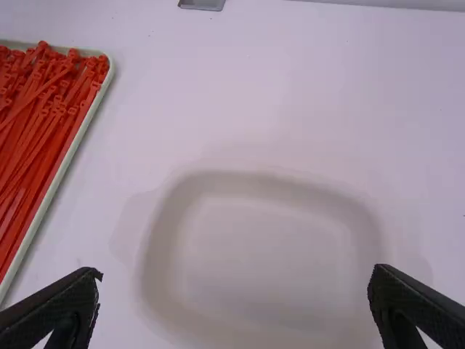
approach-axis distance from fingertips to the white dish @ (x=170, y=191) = 15 centimeters
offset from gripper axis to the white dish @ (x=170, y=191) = left: 6 centimeters, down: 5 centimeters
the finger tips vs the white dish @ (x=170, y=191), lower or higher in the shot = lower
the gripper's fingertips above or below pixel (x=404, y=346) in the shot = above
